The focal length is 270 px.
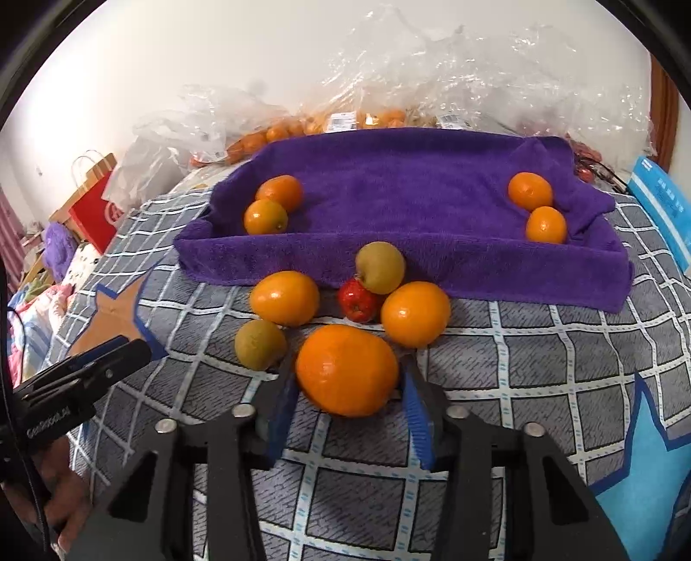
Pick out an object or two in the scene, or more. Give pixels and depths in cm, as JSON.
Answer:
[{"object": "small apple", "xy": [359, 300], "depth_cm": 13.6}, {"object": "oval fruit", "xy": [285, 298], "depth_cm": 13.6}, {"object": "kiwi", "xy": [259, 344], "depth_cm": 12.6}, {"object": "checked cloth", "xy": [540, 367], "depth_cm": 10.8}, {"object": "round orange", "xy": [416, 314], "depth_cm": 11.7}, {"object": "big orange", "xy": [348, 369], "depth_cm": 9.5}]

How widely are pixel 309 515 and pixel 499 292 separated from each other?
149 millimetres

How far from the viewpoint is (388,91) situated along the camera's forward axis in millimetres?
308

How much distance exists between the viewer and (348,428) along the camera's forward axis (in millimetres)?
109

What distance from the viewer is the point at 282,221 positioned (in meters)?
0.188

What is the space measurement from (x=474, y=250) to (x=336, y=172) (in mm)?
194

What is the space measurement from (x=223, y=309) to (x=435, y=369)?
0.449ft

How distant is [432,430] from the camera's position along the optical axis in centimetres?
6.9

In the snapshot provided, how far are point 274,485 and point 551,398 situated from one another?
5.39 inches

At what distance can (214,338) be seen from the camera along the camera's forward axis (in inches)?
5.89

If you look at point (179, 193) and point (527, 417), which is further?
point (179, 193)

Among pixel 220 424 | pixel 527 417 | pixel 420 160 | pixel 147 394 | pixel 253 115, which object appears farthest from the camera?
pixel 253 115

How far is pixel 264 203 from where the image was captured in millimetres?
186

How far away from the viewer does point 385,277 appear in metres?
0.123

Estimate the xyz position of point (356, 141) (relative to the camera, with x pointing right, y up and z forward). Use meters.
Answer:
(0.006, 0.176, 0.273)

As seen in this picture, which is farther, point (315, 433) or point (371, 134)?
point (371, 134)

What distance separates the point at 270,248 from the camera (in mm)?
151

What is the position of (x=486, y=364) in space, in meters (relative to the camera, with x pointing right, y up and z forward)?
(0.068, -0.035, 0.117)
